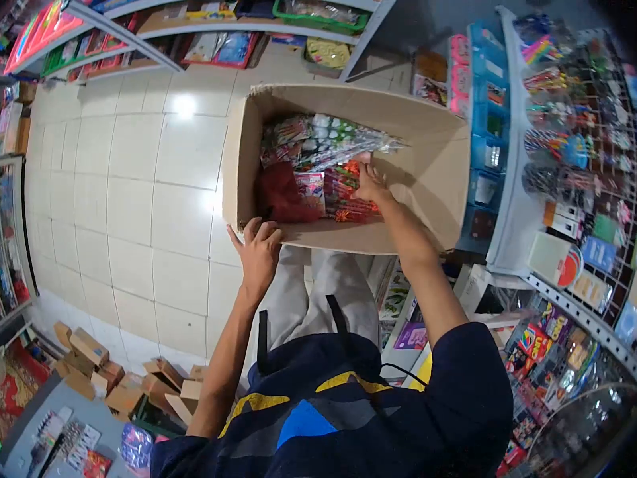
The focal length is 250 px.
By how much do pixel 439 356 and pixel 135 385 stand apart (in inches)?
86.42

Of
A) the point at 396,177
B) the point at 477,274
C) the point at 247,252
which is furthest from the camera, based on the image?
the point at 396,177

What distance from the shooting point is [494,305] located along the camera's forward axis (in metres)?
0.52

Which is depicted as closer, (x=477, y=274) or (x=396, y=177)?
(x=477, y=274)

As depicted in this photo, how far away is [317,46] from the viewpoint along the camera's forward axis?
868 millimetres

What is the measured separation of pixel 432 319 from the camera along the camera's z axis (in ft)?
0.91

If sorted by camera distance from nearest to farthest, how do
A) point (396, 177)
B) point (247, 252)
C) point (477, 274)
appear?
point (247, 252) < point (477, 274) < point (396, 177)

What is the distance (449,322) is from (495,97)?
0.80 meters

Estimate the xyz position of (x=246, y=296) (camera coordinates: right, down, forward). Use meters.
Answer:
(-0.133, 0.107, 0.431)

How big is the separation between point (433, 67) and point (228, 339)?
1.39 meters

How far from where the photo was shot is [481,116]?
0.57m

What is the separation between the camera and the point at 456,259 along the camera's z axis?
2.844ft

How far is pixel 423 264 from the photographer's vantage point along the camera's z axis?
35.6cm

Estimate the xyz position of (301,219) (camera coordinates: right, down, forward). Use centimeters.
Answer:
(-4.2, -5.1, 62.9)

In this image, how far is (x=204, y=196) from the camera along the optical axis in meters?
1.18

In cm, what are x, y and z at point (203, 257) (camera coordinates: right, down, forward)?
(-64.4, 10.5, 126.4)

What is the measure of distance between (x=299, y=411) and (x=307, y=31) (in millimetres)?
966

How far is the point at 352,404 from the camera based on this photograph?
233 mm

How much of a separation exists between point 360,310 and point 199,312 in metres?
1.15

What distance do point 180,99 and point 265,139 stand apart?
823 millimetres

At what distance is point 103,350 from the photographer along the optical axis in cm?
130.6

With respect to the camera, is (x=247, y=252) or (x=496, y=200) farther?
(x=496, y=200)
